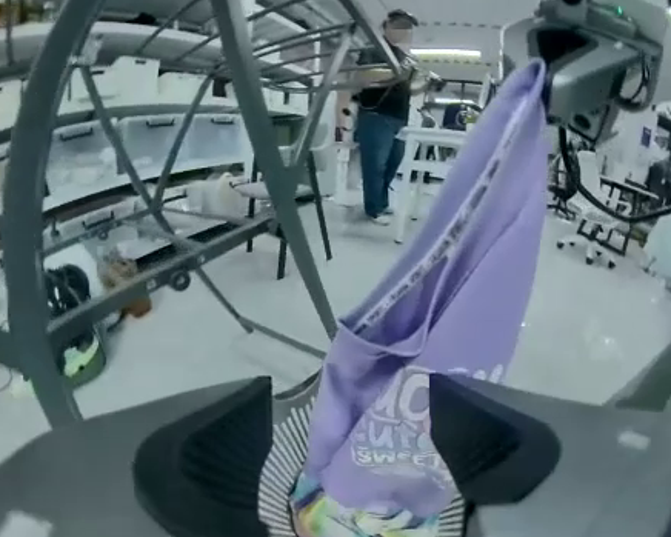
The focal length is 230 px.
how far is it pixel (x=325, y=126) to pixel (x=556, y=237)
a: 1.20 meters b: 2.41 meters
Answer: b
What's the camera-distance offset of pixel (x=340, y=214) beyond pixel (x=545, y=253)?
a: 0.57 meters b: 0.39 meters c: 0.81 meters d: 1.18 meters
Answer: c
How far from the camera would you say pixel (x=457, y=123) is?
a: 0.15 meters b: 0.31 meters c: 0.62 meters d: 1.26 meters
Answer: d
